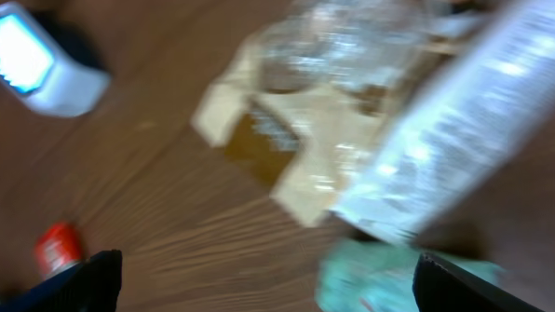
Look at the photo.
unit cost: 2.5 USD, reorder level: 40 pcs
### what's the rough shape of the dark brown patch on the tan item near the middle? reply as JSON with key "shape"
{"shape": "rectangular"}

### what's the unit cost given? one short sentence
The unit cost is 2.5 USD.

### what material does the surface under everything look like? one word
Wood

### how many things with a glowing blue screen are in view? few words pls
Just one

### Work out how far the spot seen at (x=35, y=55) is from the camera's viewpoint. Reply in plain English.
35.1 centimetres from the camera.

